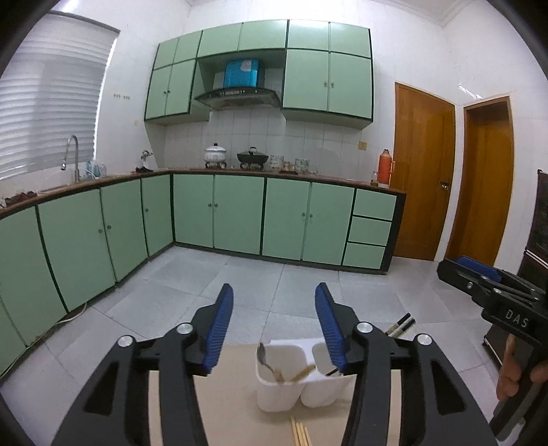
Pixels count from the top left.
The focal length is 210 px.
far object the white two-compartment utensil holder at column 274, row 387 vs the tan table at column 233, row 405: tan table
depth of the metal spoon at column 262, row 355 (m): 0.26
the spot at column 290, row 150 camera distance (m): 2.04
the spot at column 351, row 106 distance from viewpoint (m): 1.41
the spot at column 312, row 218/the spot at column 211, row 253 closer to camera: spot at column 312, row 218
